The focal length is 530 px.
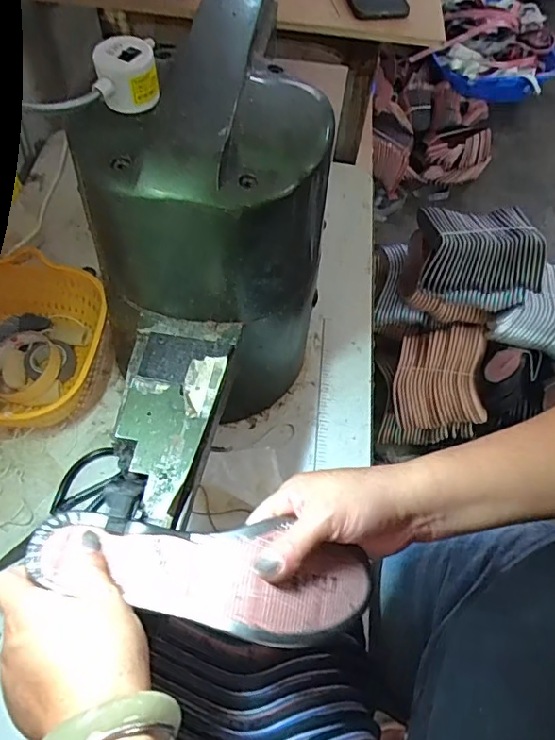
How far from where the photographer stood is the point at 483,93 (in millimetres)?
2084

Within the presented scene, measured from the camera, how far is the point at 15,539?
535 mm

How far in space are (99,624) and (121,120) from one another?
12.92 inches

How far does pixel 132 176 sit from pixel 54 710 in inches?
12.48

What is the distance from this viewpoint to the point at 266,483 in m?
0.561

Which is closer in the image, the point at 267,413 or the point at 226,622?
the point at 226,622

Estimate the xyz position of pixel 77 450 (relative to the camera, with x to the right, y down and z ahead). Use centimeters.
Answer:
(-22.0, 8.9, 58.5)

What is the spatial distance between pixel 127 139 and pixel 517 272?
3.102ft

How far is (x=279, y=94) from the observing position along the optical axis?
0.416m

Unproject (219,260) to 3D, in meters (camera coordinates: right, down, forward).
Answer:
(-0.044, -0.084, 0.405)

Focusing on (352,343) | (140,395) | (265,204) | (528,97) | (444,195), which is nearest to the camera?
(265,204)

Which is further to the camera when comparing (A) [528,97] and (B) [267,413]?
(A) [528,97]

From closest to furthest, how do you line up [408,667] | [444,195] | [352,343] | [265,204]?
1. [265,204]
2. [408,667]
3. [352,343]
4. [444,195]

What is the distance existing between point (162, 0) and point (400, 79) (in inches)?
63.48

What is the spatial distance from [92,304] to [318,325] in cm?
28.4

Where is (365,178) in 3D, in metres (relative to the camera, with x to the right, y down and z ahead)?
(0.142, -0.307, 0.850)

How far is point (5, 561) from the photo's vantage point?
20.64 inches

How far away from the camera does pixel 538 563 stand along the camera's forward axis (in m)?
0.342

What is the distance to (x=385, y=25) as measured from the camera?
71.5 centimetres

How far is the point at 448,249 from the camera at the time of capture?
3.634 ft

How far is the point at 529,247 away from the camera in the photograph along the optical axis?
1.103 metres

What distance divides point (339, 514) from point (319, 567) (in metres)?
0.046

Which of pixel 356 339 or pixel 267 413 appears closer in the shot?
pixel 267 413
